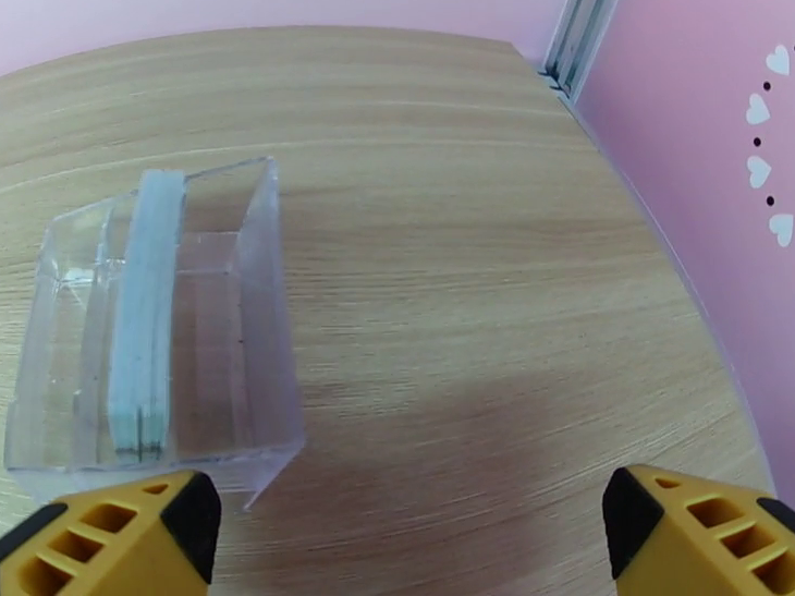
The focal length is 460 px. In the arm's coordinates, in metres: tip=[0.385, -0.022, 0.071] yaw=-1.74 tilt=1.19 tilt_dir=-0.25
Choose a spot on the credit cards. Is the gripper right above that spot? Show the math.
Credit cards: pixel (147, 309)
Where the gripper would land: (378, 539)
Gap right in the image ≈ -0.071 m
Gap up in the image ≈ 0.042 m
Image right, in the arm's axes = (cos(yaw), sin(yaw)) = (cos(-1.74), sin(-1.74)) = (-0.168, -0.986)
Image up, in the arm's axes = (-sin(yaw), cos(yaw)) = (0.986, -0.168)
Move = gap right × image right + gap up × image up = -0.071 × (-0.168, -0.986) + 0.042 × (0.986, -0.168) = (0.053, 0.063) m
Goal = tip + move = (0.385, -0.022) + (0.053, 0.063) = (0.438, 0.041) m
Length of the move = √(0.053² + 0.063²) = 0.082 m
Lined up (within 0.02 m)? 0.082 ≥ 0.02, so no
